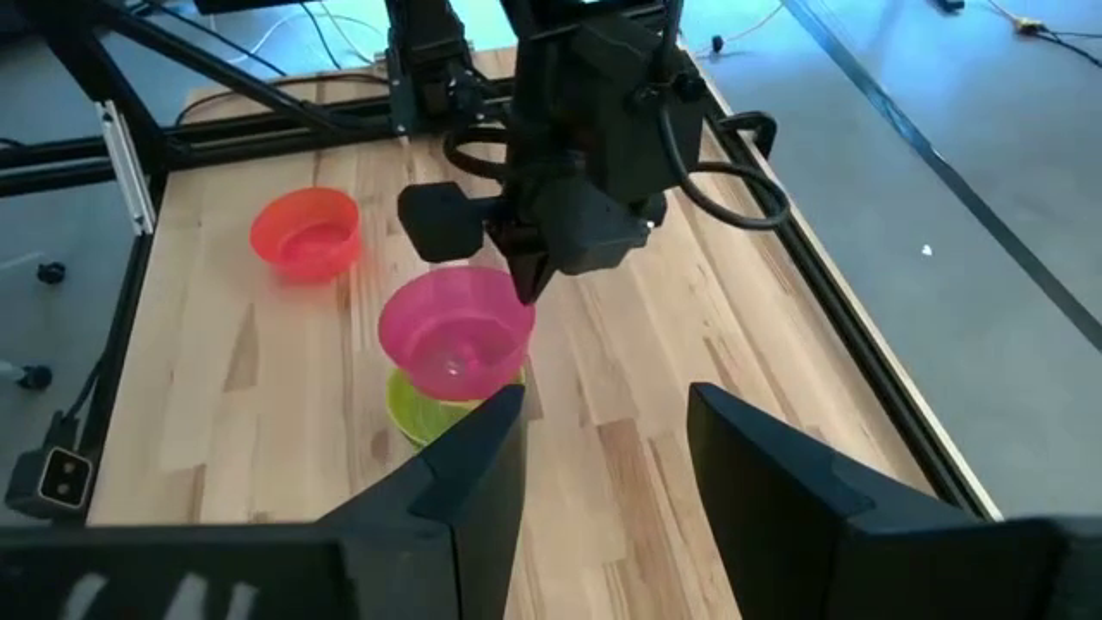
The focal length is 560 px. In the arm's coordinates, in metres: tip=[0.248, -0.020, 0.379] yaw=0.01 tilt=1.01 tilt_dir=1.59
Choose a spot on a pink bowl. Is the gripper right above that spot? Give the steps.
Pink bowl: at (457, 324)
Spot straight below the gripper: below the picture
Offset right in the picture ≈ -0.105 m
Offset up in the picture ≈ 0.231 m
Picture right, in the arm's axes = (cos(yaw), sin(yaw)) = (cos(0.01), sin(0.01)) = (1.000, 0.010)
Picture up, in the arm's axes = (-sin(yaw), cos(yaw)) = (-0.010, 1.000)
Move = offset right × picture right + offset up × picture up = -0.105 × (1.000, 0.010) + 0.231 × (-0.010, 1.000) = (-0.107, 0.230) m
Target = tip + move = (0.248, -0.020) + (-0.107, 0.230) = (0.141, 0.210) m
Distance to move = √((-0.107)² + 0.230²) = 0.254 m
Lined up (within 0.02 m)? 0.254 ≥ 0.02, so no
